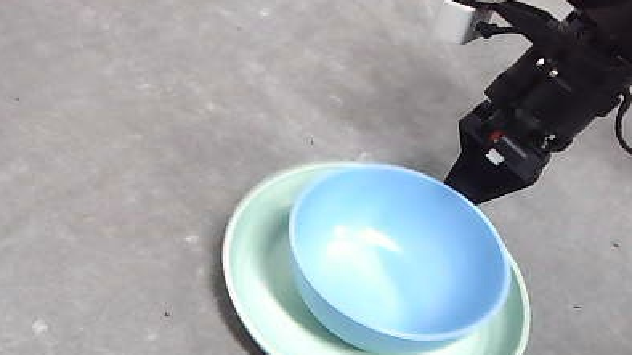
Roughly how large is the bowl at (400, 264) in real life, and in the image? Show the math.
Actual size ≈ 14.0 cm
Edge pixels: (291, 258), (507, 258)
Size in the image = 507 - 291 = 216 px
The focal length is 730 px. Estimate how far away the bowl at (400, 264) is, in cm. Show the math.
Depth = focal length · actual size / size in the image = 730 · 14.0 / 216 = 47.3 cm
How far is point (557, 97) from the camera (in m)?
0.454
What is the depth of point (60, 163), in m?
0.541
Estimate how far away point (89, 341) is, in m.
0.445
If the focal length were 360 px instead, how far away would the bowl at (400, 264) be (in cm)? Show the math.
Depth = focal length · actual size / size in the image = 360 · 14.0 / 216 = 23.3 cm
